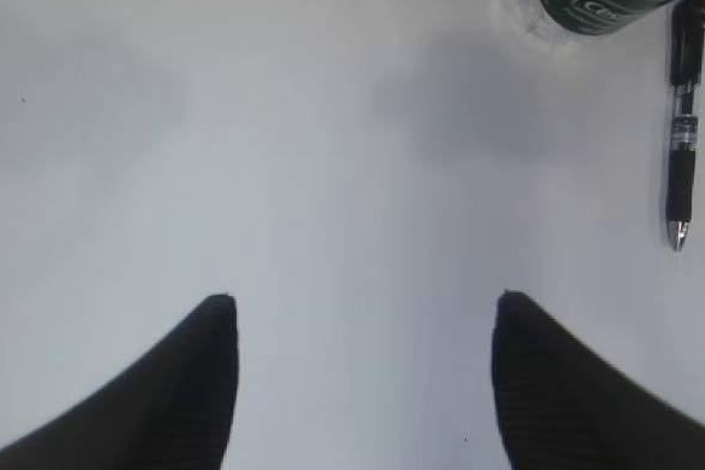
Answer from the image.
1. Does dragging the pen at pixel (688, 18) leftward take it away from the middle of the image?
A. no B. yes
A
2. Suppose the pen at pixel (688, 18) stays put and the gripper edges right from the camera's view. Does the gap between them shrink?
A. yes B. no
A
